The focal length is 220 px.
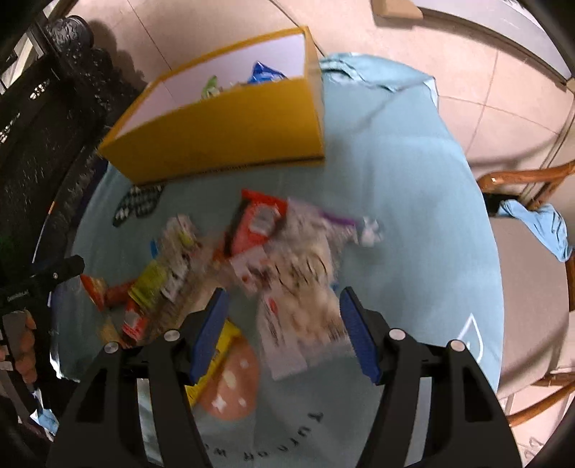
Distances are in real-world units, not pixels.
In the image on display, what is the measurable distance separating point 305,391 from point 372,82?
0.458 meters

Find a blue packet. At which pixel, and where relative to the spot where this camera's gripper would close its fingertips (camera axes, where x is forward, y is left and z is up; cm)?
(266, 73), offset (9.1, 2.4, 23.6)

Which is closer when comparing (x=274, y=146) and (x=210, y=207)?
(x=274, y=146)

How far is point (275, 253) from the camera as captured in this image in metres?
0.180

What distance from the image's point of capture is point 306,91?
0.530 feet

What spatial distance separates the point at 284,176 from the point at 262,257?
0.123 metres

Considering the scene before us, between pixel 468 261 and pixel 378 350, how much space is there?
6.79 inches

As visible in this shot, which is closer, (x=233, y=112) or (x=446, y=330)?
(x=446, y=330)

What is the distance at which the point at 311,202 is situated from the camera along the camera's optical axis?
9.24 inches

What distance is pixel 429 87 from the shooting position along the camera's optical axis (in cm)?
27.6

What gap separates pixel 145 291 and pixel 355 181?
27.0cm

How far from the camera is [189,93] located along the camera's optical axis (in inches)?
14.69

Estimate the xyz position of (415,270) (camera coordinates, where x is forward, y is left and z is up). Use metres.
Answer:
(0.174, -0.117, -0.031)

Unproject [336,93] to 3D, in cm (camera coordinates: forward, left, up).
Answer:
(31.6, -8.8, 24.3)

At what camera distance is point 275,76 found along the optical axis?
0.218 m

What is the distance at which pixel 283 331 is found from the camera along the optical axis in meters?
0.160

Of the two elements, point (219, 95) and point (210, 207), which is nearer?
point (219, 95)

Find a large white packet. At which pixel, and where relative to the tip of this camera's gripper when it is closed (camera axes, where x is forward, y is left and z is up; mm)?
(306,288), offset (33, -15, -3)

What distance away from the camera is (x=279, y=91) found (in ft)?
0.538
